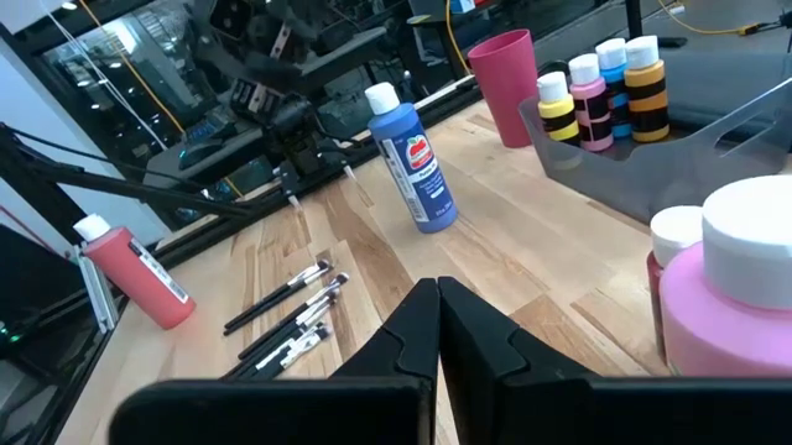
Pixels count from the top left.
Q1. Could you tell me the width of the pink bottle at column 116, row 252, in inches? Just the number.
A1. 2.0

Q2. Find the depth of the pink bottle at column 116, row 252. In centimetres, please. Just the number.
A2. 45.9

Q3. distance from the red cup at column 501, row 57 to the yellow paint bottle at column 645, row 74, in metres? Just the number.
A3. 0.153

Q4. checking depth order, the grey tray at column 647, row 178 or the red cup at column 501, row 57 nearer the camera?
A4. grey tray

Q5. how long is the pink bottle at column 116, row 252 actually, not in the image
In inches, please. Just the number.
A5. 6.5

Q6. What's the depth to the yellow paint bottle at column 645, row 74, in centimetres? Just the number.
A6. 37.5

